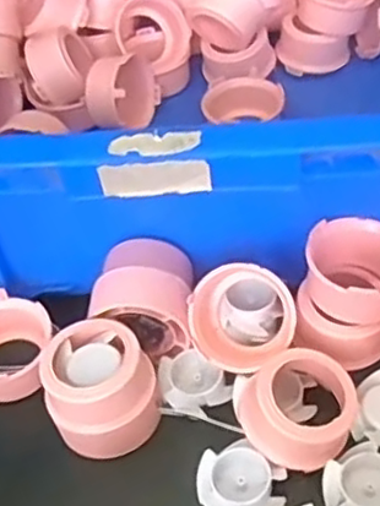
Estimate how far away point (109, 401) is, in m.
0.355
